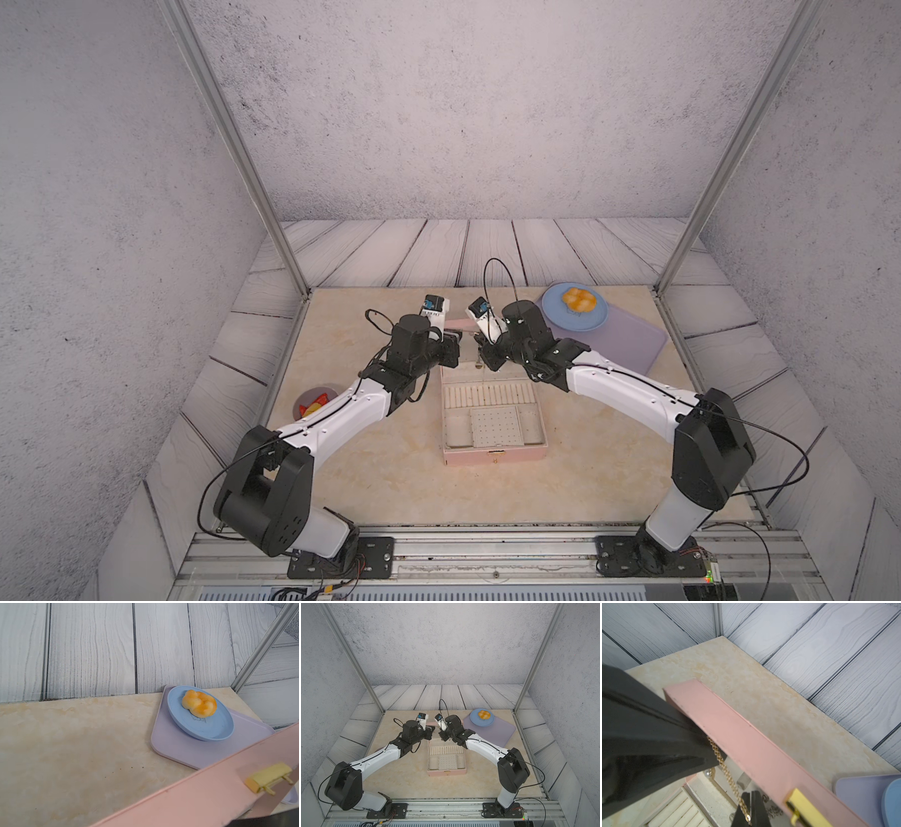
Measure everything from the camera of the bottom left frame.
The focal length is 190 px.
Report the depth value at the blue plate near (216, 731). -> Roughly 18.8 in.
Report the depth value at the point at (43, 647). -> Roughly 13.9 in.
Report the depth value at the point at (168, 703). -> Roughly 18.3 in.
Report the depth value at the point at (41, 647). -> Roughly 13.8 in.
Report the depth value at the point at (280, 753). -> Roughly 4.8 in.
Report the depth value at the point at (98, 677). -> Roughly 17.0 in.
